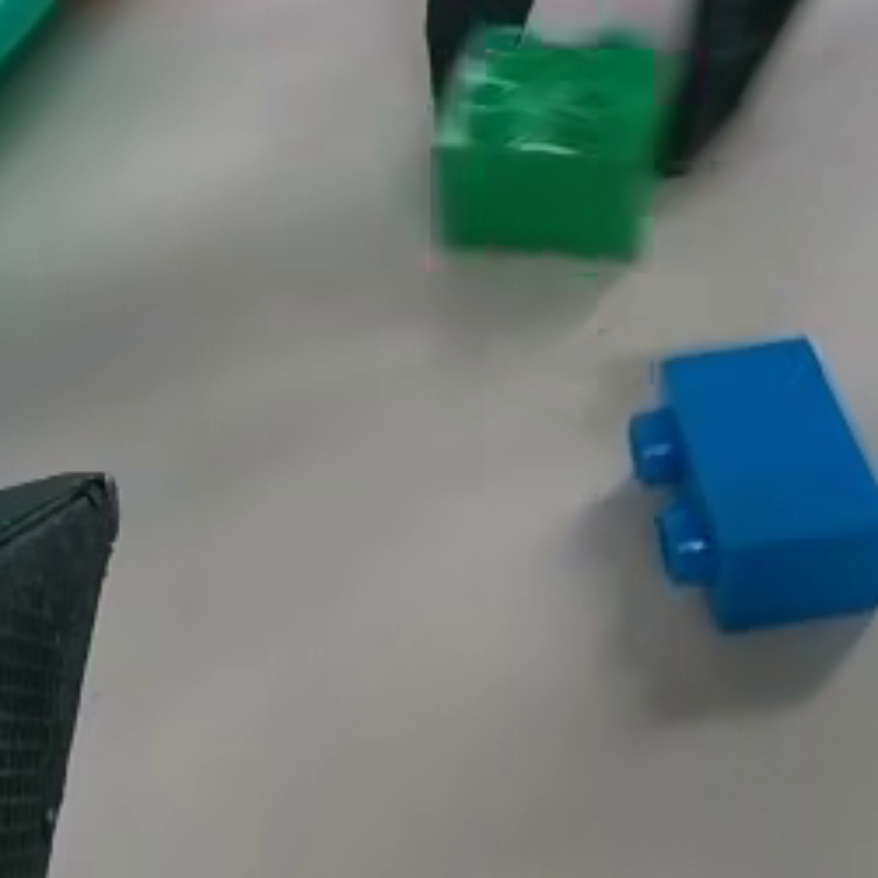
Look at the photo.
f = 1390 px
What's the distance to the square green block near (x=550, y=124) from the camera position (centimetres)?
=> roughly 20.4 cm
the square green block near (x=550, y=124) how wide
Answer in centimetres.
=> roughly 3.2 cm
